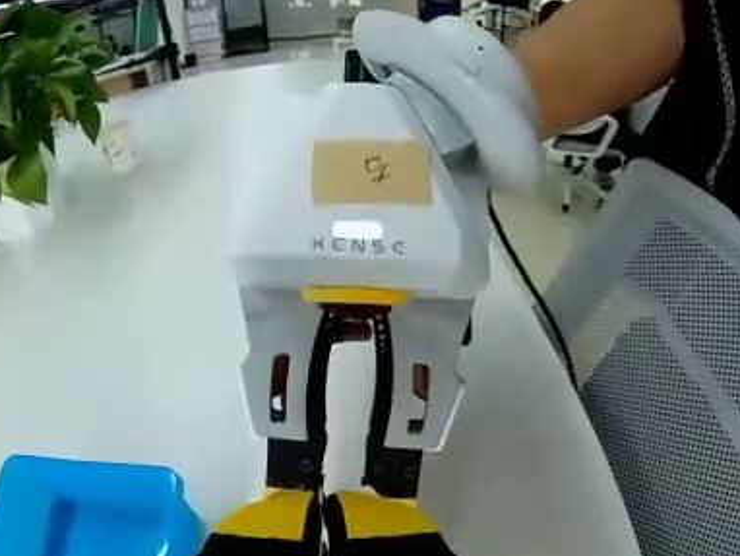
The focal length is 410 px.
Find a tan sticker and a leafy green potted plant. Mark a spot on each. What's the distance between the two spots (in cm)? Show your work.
Tan sticker: at (355, 169), depth ≈ 8.0 cm
Leafy green potted plant: at (6, 155), depth ≈ 37.0 cm
Difference across the image ≈ 42.9 cm
Depth difference = 37.0 - 8.0 = 29.0 cm
Straight-line distance = √(difference across the image² + depth difference²) = √(42.9² + 29.0²) = 51.8 cm
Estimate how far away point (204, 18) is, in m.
4.571
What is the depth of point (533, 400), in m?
0.253
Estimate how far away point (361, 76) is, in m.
0.110
